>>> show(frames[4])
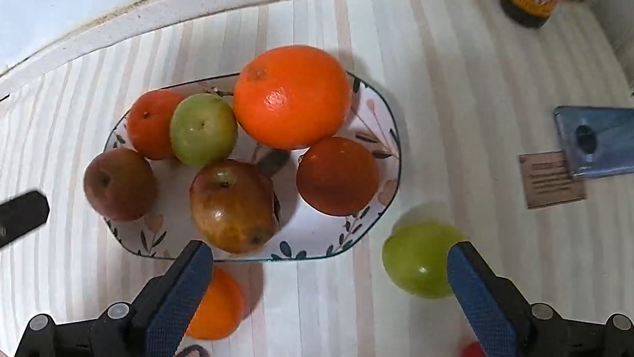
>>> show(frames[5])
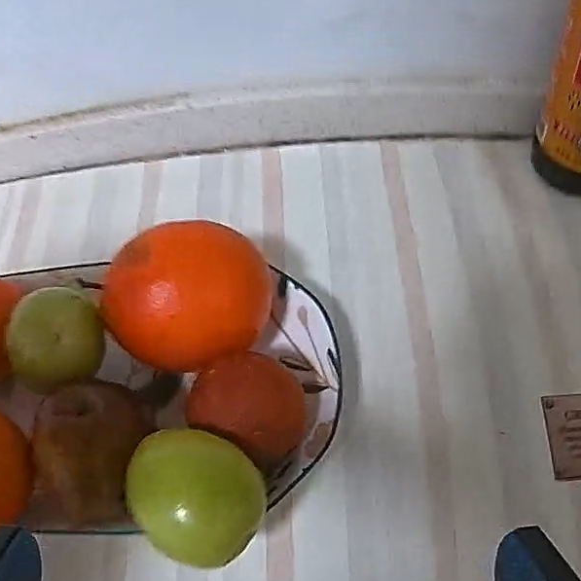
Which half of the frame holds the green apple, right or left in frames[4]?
left
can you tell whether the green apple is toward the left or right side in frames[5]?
left
